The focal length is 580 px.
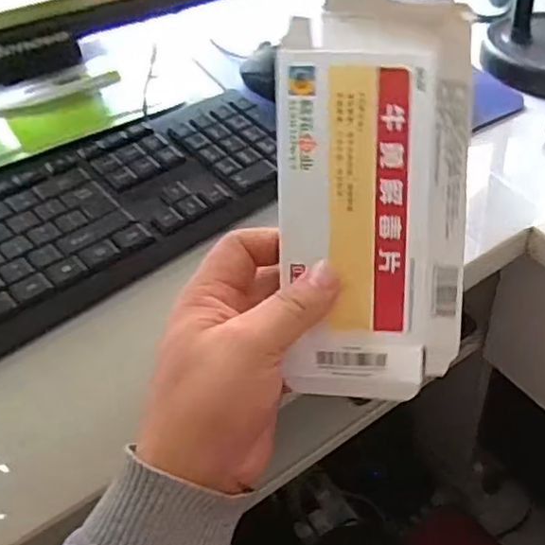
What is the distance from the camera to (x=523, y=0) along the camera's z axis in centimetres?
56.5

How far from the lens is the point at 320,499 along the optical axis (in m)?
0.891

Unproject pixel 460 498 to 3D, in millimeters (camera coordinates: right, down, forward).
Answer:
(320, 389, 915)

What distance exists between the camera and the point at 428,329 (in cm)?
29.5

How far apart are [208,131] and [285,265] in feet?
0.772

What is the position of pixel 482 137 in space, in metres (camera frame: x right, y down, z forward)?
(0.198, -0.122, 0.556)

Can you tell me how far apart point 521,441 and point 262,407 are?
882mm

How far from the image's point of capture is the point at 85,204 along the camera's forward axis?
48.0 centimetres

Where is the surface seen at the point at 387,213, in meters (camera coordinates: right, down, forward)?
(0.059, -0.027, 0.301)

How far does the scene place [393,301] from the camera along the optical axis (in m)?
0.300

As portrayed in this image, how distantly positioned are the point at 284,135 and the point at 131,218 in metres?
0.182

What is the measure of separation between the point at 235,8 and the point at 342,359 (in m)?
0.501

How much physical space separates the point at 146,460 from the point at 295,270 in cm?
11.8

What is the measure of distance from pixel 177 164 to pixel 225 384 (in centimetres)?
27.2

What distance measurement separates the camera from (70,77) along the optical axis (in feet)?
1.955

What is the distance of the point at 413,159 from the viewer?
0.296 metres

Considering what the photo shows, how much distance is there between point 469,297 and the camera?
60.4 centimetres

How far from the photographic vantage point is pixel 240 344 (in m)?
0.266
